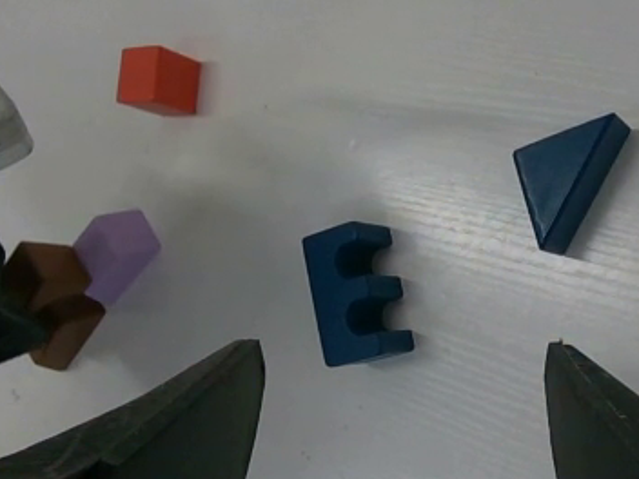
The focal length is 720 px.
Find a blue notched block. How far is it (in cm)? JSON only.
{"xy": [354, 294], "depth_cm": 30.3}
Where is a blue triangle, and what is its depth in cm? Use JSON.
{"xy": [570, 173], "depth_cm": 26.3}
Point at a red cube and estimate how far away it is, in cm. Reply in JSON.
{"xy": [158, 80], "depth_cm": 36.7}
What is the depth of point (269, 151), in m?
0.365
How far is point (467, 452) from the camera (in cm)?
30.6
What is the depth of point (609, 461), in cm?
9.4
